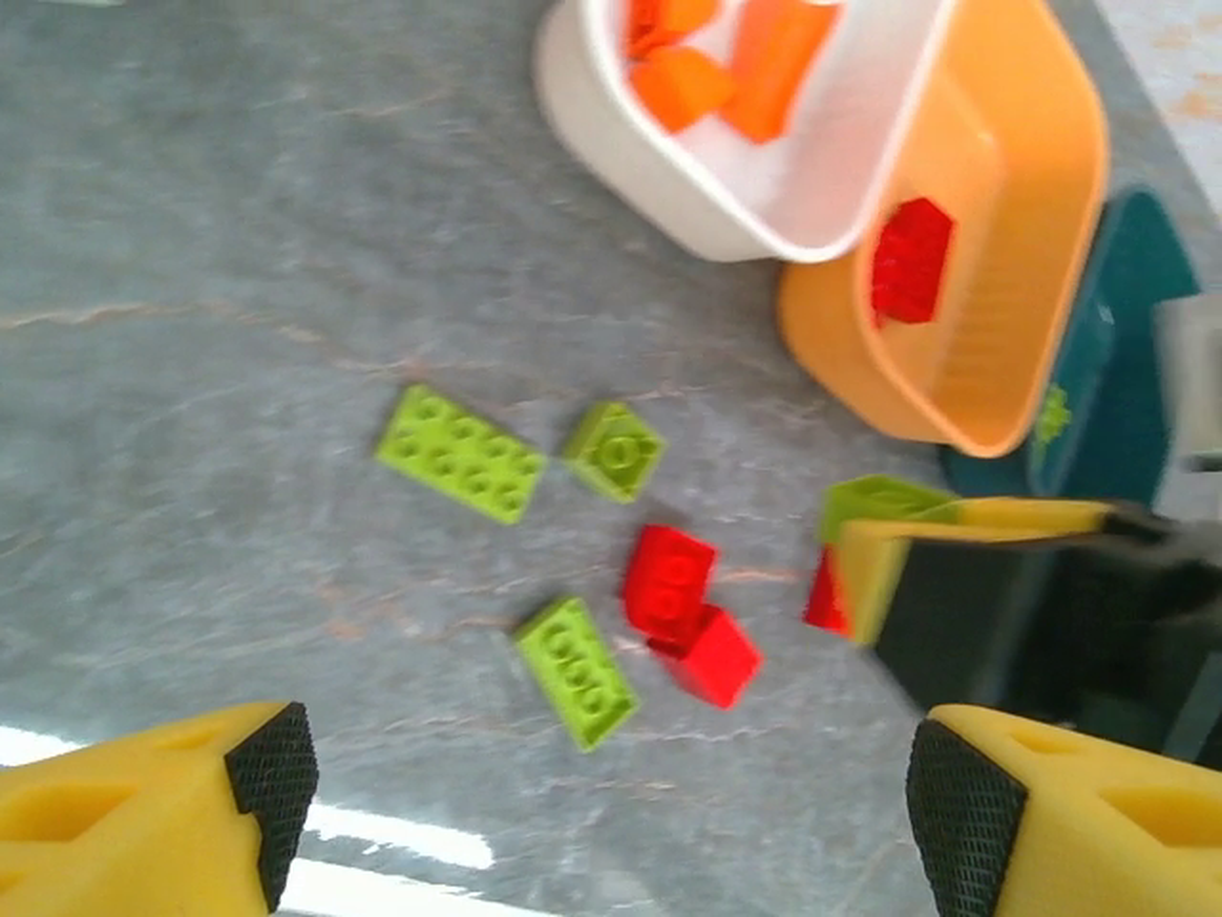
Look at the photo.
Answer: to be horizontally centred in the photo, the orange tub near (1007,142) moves left.
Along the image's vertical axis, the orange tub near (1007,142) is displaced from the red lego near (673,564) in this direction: up.
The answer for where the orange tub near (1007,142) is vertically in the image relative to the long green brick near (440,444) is up.
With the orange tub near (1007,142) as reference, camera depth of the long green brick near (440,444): closer.
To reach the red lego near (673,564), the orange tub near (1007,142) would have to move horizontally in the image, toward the left.
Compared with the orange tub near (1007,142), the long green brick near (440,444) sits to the left in the photo.
